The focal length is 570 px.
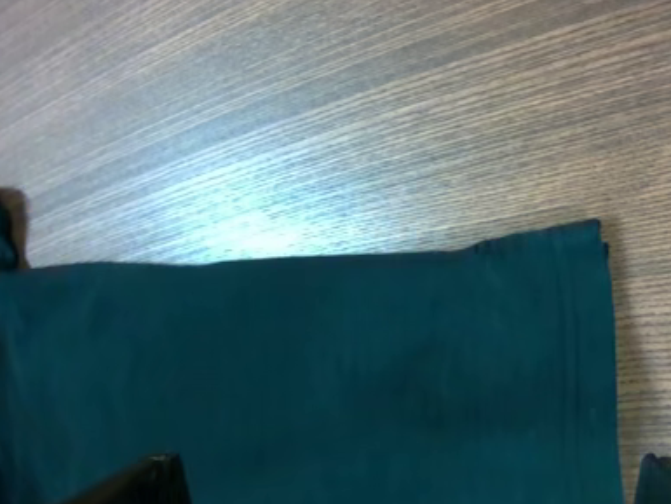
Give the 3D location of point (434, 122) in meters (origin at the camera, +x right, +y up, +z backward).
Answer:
(0.043, 0.055, -0.242)

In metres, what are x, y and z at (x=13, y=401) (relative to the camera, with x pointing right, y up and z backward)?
(-0.210, -0.099, -0.398)

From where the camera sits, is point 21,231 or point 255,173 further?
point 21,231

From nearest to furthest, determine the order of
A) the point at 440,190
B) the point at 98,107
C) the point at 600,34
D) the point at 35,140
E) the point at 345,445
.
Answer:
the point at 600,34 → the point at 440,190 → the point at 345,445 → the point at 98,107 → the point at 35,140

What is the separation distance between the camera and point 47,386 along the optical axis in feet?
1.244

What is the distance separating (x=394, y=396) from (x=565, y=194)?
0.114 m

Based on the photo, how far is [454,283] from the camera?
0.766 feet

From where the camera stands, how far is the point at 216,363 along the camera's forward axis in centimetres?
30.5

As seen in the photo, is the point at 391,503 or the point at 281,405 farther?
the point at 281,405

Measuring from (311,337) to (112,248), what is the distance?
0.145 meters

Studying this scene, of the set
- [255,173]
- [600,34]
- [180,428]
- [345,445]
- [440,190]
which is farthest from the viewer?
[180,428]

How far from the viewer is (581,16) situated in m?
0.210

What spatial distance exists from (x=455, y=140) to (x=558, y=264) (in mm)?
68

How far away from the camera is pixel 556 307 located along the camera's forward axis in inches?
8.22

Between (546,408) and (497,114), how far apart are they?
121mm

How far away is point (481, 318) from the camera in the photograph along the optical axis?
0.744 ft

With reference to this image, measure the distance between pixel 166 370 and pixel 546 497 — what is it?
21.1 centimetres

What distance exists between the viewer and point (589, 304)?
0.203 metres

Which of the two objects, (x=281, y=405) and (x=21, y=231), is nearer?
(x=281, y=405)

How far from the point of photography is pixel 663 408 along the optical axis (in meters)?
0.192

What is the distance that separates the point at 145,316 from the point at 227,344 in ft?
0.199

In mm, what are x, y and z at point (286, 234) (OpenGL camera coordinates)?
(-23, 8, -282)

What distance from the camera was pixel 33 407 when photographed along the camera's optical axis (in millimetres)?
387
